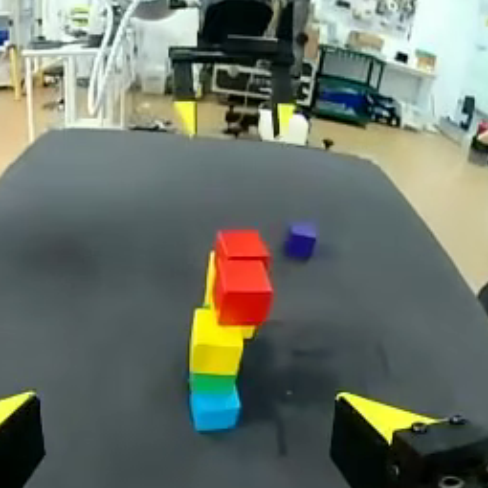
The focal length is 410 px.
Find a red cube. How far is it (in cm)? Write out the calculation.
Position in the image: (242, 282)
Edges: (244, 261), (244, 324)
Size in the image = 324 - 261 = 63 px
Actual size ≈ 3.9 cm
Distance = focal length × actual size / size in the image = 410 × 3.9 / 63 = 25.4 cm
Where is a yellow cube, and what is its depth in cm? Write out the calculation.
Position in the image: (217, 347)
Edges: (192, 341), (242, 341)
Size in the image = 242 - 192 = 50 px
Actual size ≈ 3.0 cm
Distance = focal length × actual size / size in the image = 410 × 3.0 / 50 = 24.6 cm
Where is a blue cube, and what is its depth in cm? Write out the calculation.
Position in the image: (217, 410)
Edges: (192, 413), (240, 408)
Size in the image = √((240 - 192)² + (413 - 408)²) = 48 px
Actual size ≈ 3.3 cm
Distance = focal length × actual size / size in the image = 410 × 3.3 / 48 = 28.2 cm
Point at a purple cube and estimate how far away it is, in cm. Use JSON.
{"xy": [301, 234], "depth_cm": 46.0}
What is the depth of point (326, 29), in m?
3.688
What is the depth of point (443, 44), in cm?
368.4
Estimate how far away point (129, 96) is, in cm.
346.4
